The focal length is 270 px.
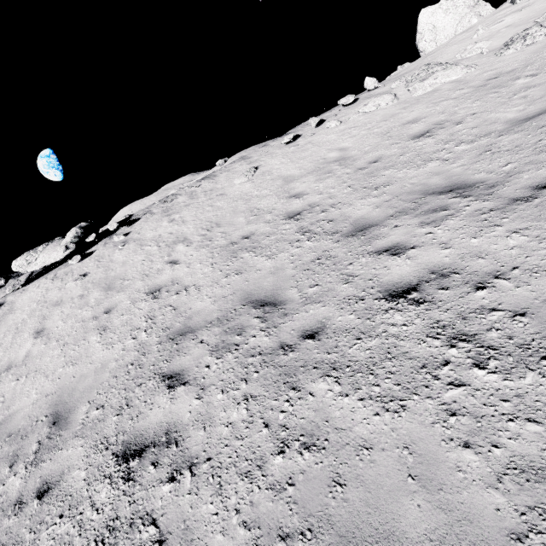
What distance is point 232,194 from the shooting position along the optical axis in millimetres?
10398

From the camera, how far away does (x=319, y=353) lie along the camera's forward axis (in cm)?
352

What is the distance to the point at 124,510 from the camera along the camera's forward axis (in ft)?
9.66

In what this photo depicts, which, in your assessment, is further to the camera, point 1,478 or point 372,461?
point 1,478

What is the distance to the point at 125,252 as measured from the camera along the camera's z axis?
379 inches

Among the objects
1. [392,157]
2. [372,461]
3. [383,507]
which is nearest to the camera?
[383,507]

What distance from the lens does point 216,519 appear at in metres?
2.51

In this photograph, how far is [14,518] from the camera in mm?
3486

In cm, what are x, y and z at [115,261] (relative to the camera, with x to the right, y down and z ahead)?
(-541, -40, 938)

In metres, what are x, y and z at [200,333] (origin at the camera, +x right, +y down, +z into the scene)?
(-1.35, 1.13, 5.07)

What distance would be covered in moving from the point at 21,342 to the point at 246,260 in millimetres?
6695

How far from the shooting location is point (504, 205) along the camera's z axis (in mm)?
4125

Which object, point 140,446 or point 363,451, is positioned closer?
point 363,451

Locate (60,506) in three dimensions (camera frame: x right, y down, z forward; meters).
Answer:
(-2.60, 2.85, 3.34)

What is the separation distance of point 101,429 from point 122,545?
1.82 meters

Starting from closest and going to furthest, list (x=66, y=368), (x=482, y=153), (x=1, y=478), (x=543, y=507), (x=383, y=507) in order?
(x=543, y=507)
(x=383, y=507)
(x=1, y=478)
(x=482, y=153)
(x=66, y=368)

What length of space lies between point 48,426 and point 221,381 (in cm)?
347

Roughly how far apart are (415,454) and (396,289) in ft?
6.86

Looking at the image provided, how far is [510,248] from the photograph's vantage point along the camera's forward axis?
345 centimetres

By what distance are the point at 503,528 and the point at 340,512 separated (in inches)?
41.4

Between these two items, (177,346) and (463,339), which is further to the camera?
(177,346)

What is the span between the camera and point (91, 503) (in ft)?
10.4

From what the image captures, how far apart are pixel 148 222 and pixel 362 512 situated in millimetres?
11808
